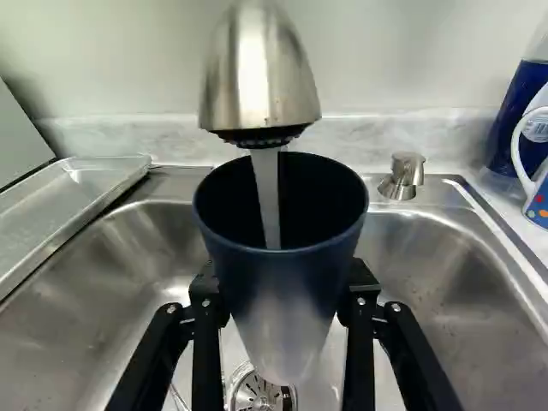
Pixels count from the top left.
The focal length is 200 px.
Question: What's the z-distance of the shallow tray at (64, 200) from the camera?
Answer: ~35.1 cm

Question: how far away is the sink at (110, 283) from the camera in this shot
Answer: ~32.0 cm

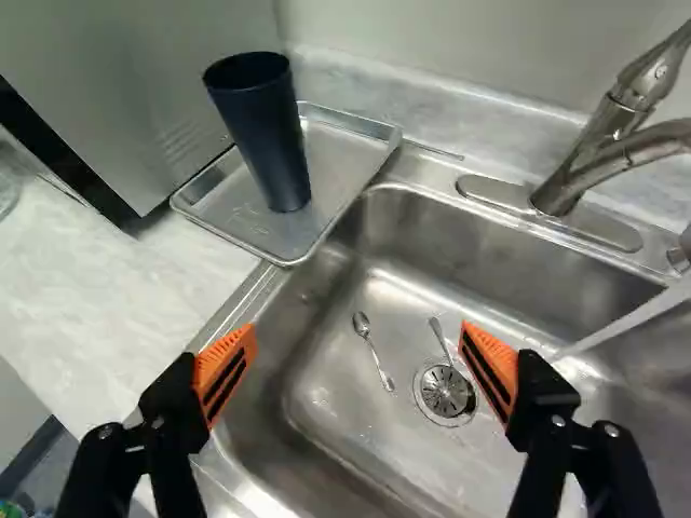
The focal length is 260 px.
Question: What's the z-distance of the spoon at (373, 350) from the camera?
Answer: ~48.7 cm

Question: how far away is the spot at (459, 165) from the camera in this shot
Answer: ~42.5 cm

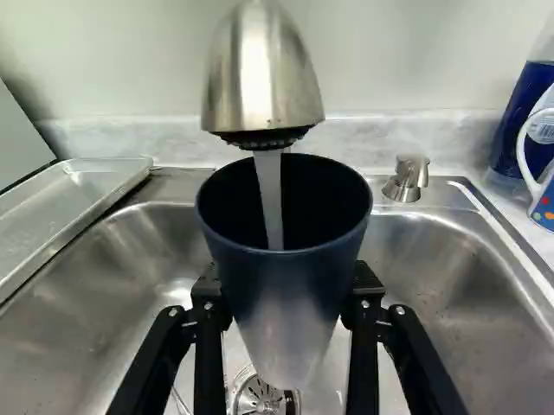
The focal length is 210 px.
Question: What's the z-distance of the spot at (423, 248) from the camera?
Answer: ~28.5 cm

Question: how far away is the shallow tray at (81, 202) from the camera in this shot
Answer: ~34.5 cm

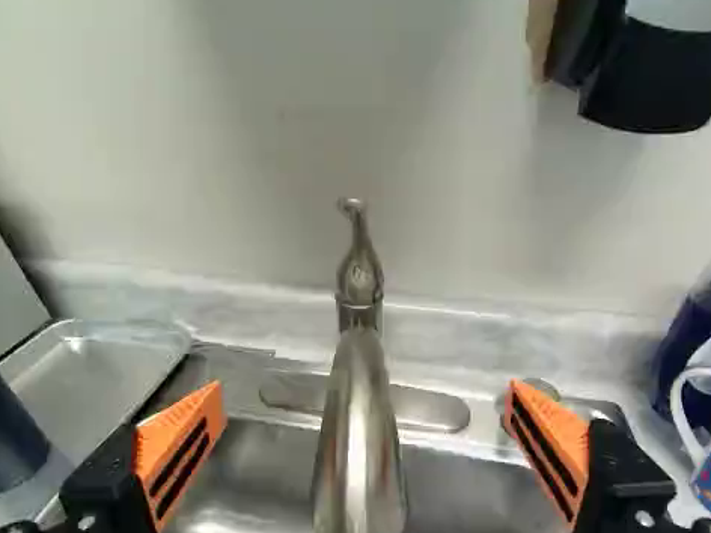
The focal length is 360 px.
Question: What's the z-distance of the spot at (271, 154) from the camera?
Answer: ~41.4 cm

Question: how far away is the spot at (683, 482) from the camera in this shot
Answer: ~32.1 cm

